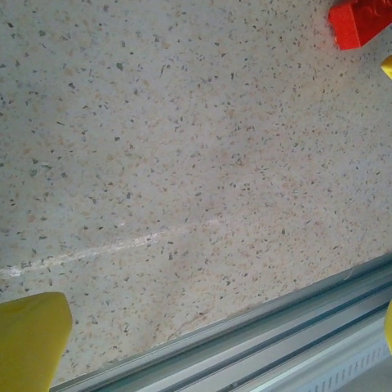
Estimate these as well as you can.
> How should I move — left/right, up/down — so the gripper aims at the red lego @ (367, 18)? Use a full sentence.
Relative to where the gripper currently aims, the red lego @ (367, 18) lies 10.1 centimetres right and 8.4 centimetres up.
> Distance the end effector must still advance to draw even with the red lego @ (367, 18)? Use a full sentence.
Ignoring sideways offset, the red lego @ (367, 18) is ahead of the fingertips along the gripper's axis by 19.6 centimetres.
